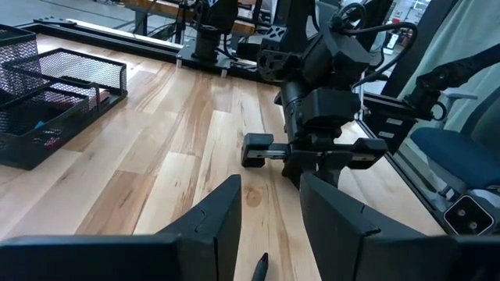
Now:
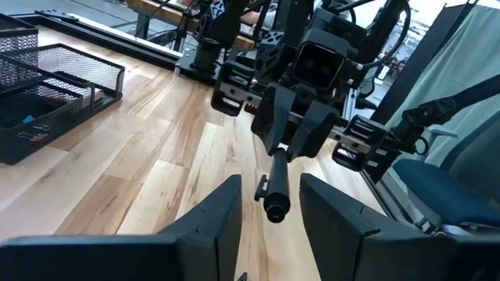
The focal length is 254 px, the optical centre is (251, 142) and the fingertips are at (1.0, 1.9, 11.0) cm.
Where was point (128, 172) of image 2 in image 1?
[141, 167]
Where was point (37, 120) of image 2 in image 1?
[46, 125]
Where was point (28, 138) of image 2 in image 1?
[41, 143]
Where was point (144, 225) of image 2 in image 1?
[161, 216]
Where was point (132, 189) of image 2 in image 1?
[146, 182]
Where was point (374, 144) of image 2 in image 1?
[388, 113]
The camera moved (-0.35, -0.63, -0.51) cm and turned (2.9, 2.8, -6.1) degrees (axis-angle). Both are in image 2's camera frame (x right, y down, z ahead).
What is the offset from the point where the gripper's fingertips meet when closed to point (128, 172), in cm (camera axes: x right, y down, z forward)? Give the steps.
Match in image 1: (141, 167)
Lens distortion: small
With the camera's turn undone = (141, 167) rotated by (-2.9, -2.8, 6.1) degrees = (123, 168)
Shift in x = 123 - 128 = -5 px, too small to triangulate
Depth ≈ 28.5 cm
Right of the camera = (x - centre x) · depth / focal length = (128 - 251) · 28.5 / 254 = -13.8 cm
Down from the camera = (y - centre y) · depth / focal length = (172 - 142) · 28.5 / 254 = 3.4 cm
Offset = (right, down, depth) - fingertips = (-13.8, 3.4, 28.5) - (1.0, 1.9, 11.0) = (-14.8, 1.5, 17.5) cm
If I closed now, would that point be between the fingertips? no
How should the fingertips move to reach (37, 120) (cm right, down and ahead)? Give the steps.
Match in image 1: (46, 125)
Lens distortion: small
With the camera's turn undone = (46, 125) rotated by (-2.9, -2.8, 6.1) degrees = (28, 114)
Shift in x = 28 - 37 = -9 px, too small to triangulate
Depth ≈ 24.7 cm
Right of the camera ≈ -21.2 cm
Down from the camera ≈ -2.2 cm
Offset = (right, down, depth) - fingertips = (-21.2, -2.2, 24.7) - (1.0, 1.9, 11.0) = (-22.2, -4.1, 13.7) cm
If I closed now, would that point be between the fingertips? no
